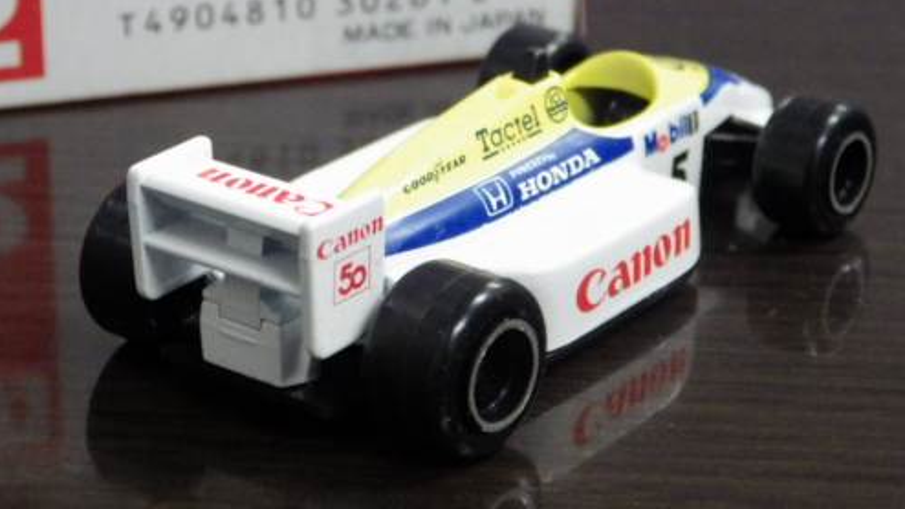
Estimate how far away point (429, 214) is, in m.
0.232
